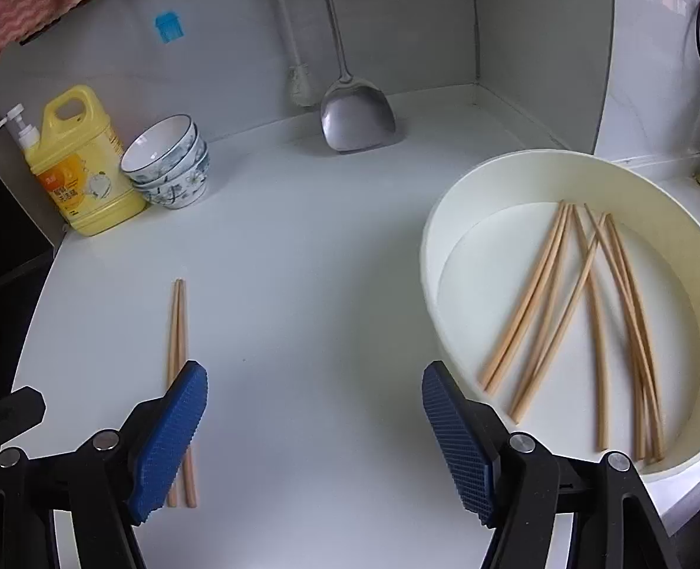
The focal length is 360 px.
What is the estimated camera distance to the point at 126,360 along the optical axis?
31.4cm

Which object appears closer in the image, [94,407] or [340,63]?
[94,407]

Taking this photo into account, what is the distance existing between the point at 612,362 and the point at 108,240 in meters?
0.618

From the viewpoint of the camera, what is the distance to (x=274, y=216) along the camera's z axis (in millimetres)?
414

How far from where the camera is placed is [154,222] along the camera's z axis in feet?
1.490

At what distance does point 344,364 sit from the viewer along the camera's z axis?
0.287 metres

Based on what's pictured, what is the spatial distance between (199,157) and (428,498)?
17.75 inches

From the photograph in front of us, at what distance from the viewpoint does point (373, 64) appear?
0.460 m

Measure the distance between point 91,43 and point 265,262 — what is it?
409 millimetres

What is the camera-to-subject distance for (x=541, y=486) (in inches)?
2.39

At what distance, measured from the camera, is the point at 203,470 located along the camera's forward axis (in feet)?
0.788

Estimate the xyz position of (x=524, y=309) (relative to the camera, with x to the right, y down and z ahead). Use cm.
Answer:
(13.4, 1.9, 25.6)

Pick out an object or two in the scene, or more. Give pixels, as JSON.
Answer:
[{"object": "cream round basin", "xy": [437, 247]}]

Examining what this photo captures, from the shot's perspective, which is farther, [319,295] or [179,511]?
[319,295]

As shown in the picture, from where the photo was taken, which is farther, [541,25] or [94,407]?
[541,25]

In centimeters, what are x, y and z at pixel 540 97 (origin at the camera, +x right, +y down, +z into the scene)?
(25.4, -23.9, 37.9)

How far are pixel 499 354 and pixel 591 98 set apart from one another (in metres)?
0.300

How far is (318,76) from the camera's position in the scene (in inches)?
17.75
